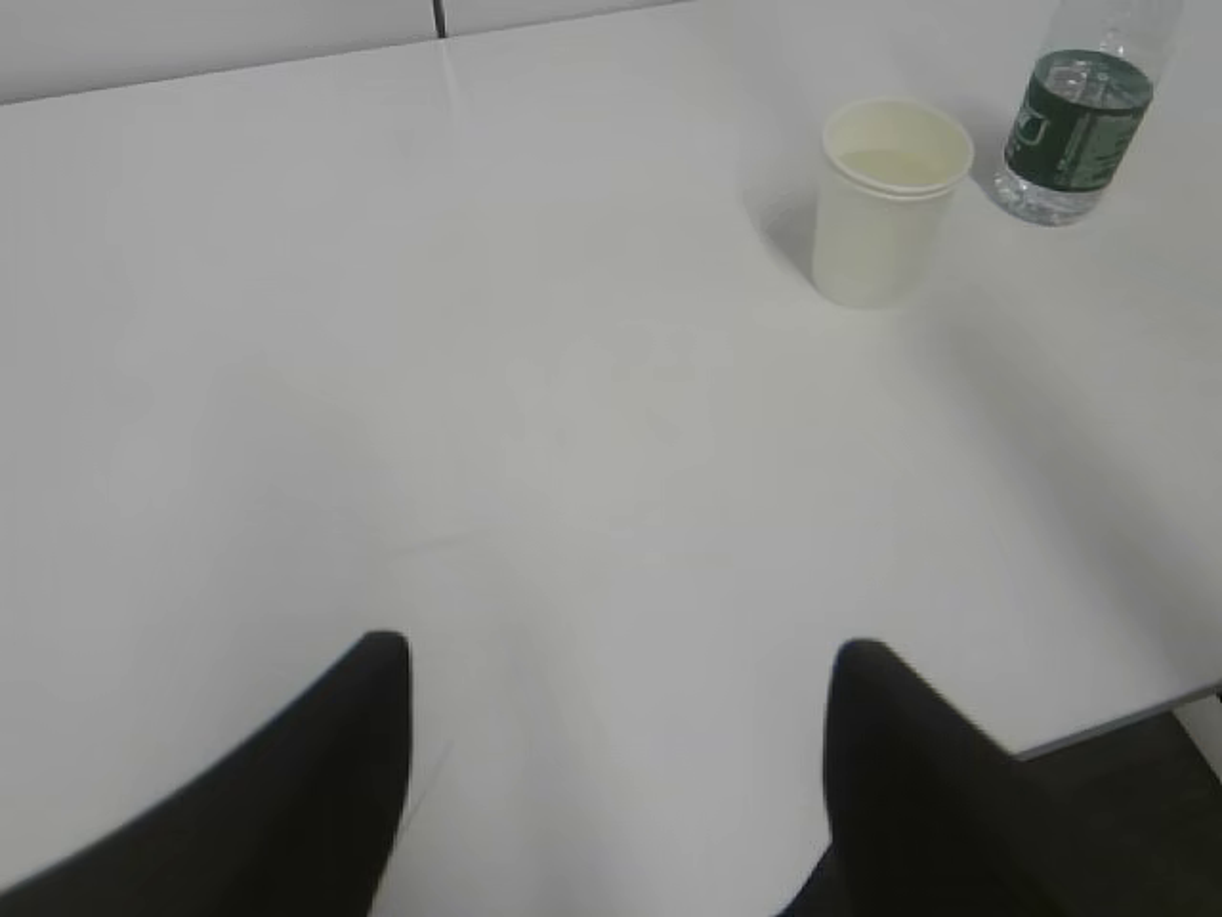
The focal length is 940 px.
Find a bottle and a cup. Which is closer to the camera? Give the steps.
Bottle: at (1079, 119), depth ~ 48.4 cm
Cup: at (888, 201), depth ~ 43.3 cm
Depths: 43.3 < 48.4
Answer: cup
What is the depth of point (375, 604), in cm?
37.7
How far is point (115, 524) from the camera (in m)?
0.401
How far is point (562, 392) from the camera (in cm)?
45.1
